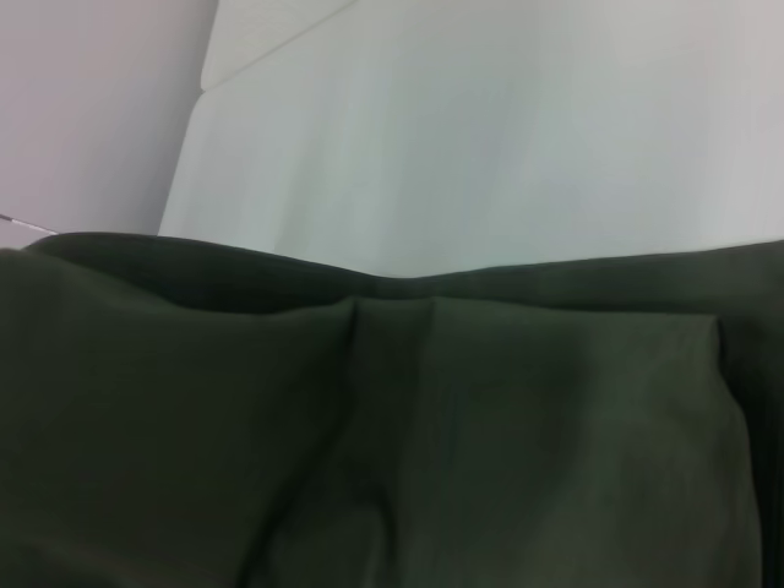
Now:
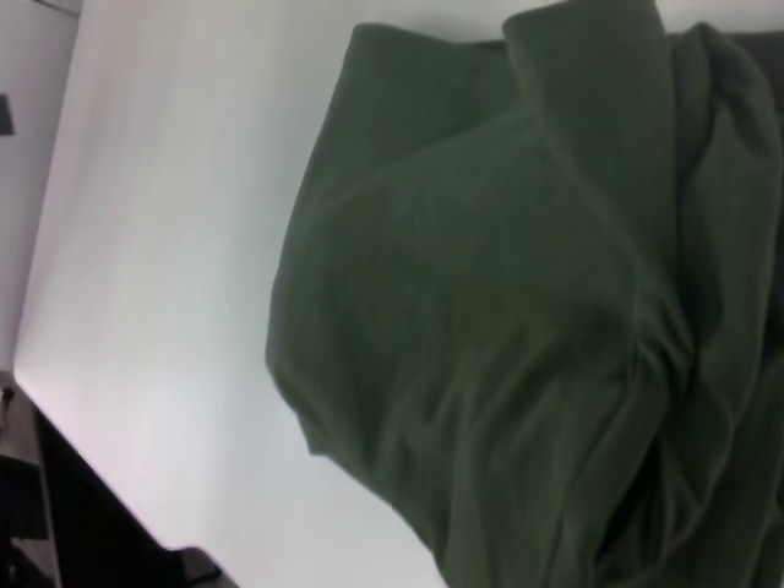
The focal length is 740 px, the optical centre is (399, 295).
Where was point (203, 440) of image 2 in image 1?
out of view
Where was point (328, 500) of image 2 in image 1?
out of view
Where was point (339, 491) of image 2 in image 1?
out of view
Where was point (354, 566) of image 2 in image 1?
out of view
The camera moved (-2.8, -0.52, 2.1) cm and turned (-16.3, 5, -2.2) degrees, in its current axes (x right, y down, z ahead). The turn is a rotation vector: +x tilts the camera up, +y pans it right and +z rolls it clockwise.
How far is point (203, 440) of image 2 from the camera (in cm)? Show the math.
Match in image 1: out of view, so can't triangulate
Estimated depth ≈ 49.5 cm
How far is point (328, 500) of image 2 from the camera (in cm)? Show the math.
Match in image 1: out of view, so can't triangulate
Estimated depth ≈ 39.5 cm
